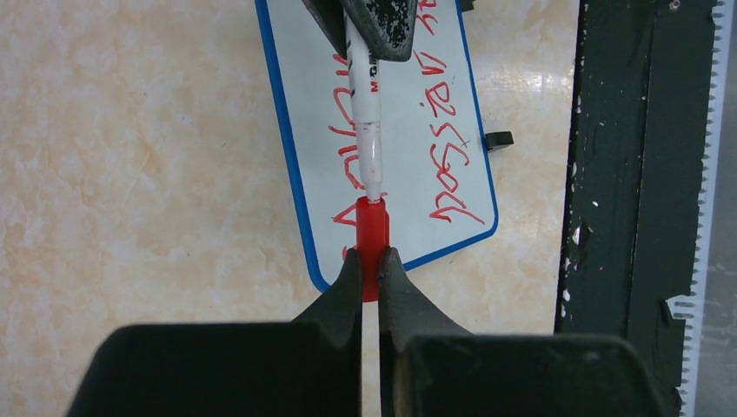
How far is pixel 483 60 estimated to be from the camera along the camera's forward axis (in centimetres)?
37.8

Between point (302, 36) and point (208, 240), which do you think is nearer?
point (302, 36)

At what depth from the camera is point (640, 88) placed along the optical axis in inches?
14.13

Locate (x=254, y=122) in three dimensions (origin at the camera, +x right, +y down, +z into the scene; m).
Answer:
(-0.131, -0.093, 0.407)

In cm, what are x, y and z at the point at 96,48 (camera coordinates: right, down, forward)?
(-31.8, -18.4, 42.5)

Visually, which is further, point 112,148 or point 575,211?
point 112,148

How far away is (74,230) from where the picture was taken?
17.18 inches

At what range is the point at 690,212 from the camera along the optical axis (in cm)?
35.5

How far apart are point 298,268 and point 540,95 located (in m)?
0.306

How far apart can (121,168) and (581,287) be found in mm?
516

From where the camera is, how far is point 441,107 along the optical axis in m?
0.317

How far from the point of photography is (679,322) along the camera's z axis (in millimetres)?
359

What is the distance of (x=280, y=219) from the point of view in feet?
1.336

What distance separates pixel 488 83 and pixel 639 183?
177 millimetres

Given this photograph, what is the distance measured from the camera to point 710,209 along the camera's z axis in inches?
13.93

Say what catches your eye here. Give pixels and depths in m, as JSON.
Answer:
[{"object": "whiteboard", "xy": [304, 130], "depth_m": 0.225}, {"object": "marker", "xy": [368, 130], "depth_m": 0.124}, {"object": "red cap", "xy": [373, 230], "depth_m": 0.137}]

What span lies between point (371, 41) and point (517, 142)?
0.302 m
